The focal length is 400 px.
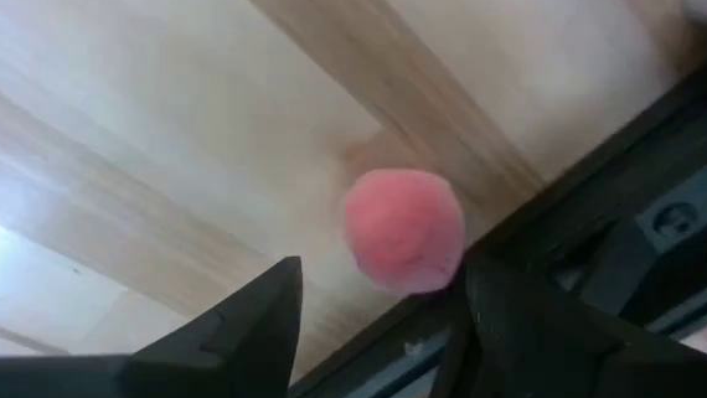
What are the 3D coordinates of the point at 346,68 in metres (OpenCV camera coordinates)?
(-0.002, -0.031, 0.096)

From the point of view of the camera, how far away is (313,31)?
0.090m

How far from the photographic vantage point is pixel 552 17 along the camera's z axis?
0.094 m

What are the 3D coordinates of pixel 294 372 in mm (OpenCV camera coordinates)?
(-23, 66, 152)

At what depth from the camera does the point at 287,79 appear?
0.095 m

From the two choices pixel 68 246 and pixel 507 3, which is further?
pixel 68 246

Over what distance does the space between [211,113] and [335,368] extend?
9.0 centimetres

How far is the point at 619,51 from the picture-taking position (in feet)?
0.327

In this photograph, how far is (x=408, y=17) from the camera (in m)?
0.091

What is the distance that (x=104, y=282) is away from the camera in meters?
0.122

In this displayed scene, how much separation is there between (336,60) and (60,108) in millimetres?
67

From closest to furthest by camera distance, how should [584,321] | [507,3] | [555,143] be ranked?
[584,321], [507,3], [555,143]

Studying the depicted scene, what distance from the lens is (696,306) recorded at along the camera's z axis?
0.110 meters

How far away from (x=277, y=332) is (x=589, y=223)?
0.080m

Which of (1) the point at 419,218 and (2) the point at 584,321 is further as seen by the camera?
(1) the point at 419,218

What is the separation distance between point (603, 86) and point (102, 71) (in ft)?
0.404

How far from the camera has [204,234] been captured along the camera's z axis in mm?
117
